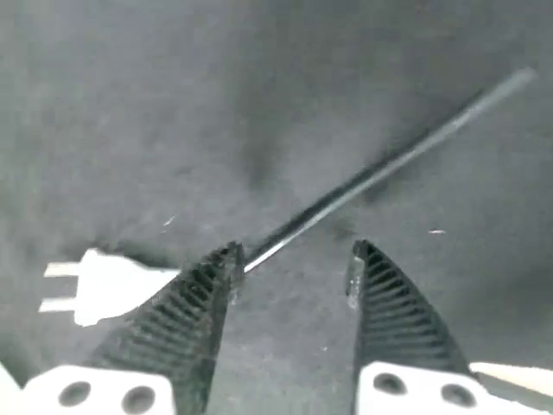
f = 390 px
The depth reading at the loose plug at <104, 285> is 15.9 cm.
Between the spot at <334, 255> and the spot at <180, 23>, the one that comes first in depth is the spot at <180, 23>.
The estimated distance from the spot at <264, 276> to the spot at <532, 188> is 9.7 cm.
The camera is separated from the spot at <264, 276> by 15.3 cm.
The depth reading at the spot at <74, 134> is 13.3 cm.
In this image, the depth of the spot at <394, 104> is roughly 12.0 cm.
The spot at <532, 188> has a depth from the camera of 12.8 cm.
